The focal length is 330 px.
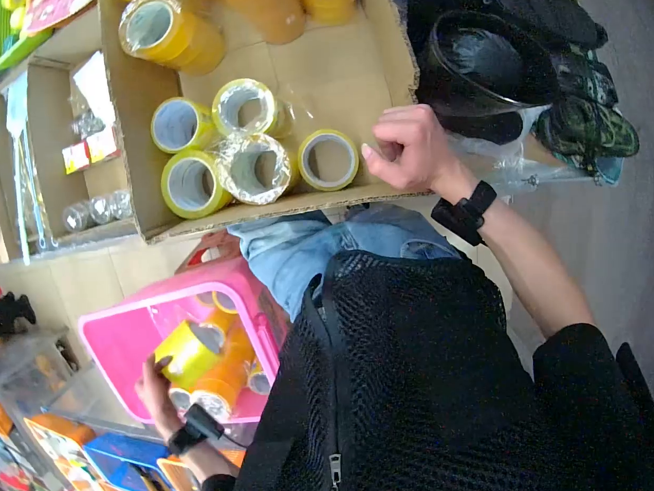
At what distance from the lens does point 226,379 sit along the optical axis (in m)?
0.769

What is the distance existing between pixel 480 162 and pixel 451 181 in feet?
0.834

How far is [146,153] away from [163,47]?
0.529 feet

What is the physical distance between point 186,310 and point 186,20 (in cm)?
80.9

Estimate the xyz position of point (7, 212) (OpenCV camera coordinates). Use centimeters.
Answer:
(-76.9, -9.3, 51.2)

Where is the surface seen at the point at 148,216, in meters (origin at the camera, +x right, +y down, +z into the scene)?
(-0.245, -0.043, 0.405)

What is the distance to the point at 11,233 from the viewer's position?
528 mm

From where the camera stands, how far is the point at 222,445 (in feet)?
1.404

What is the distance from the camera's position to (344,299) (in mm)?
328

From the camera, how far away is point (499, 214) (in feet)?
0.992

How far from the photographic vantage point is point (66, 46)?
0.394 meters

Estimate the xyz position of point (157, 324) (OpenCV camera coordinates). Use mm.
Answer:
(-550, 265, 949)

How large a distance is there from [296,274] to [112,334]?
0.646 meters

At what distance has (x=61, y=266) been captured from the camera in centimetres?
142.4

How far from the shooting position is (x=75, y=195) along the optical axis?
1.705ft

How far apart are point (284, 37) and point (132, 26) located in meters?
0.247

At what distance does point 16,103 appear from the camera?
470 mm
